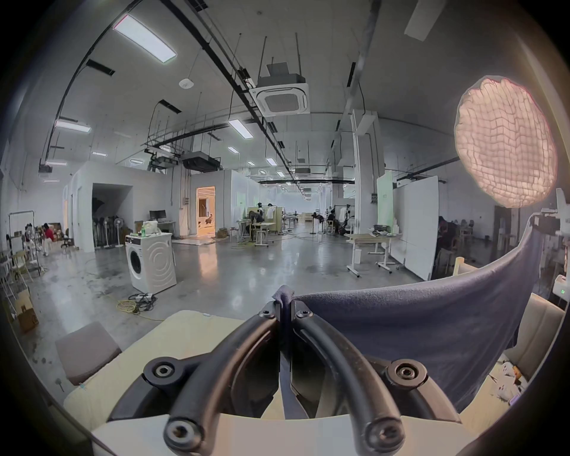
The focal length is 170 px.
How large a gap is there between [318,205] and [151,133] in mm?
8569

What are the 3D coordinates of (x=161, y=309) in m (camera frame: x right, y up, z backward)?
(-1.493, -0.979, -1.533)

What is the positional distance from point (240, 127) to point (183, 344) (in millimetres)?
4621

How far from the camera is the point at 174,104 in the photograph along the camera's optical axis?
13.674 feet

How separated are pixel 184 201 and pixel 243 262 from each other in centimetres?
526.3

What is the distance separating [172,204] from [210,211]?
1.893m

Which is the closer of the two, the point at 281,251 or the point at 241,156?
the point at 281,251

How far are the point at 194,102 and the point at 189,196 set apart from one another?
4372 mm

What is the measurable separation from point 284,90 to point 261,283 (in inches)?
131.45

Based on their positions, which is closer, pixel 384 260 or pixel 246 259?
pixel 384 260

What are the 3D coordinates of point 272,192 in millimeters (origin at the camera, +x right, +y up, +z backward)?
(-626, 1726, -7853)

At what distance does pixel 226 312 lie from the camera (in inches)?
69.37

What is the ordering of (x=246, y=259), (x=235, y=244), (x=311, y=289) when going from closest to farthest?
(x=311, y=289) → (x=246, y=259) → (x=235, y=244)

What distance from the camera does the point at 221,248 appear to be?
5.149 metres

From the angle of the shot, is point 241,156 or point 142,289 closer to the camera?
point 142,289

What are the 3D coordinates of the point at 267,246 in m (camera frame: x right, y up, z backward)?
(-0.596, -0.600, -5.652)

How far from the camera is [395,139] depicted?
599.8cm

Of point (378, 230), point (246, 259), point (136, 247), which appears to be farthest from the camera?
point (246, 259)

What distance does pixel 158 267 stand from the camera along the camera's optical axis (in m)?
1.946

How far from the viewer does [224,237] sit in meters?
6.938

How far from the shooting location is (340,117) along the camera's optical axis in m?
5.757

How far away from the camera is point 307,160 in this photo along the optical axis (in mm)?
8022

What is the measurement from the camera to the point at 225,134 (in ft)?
22.380
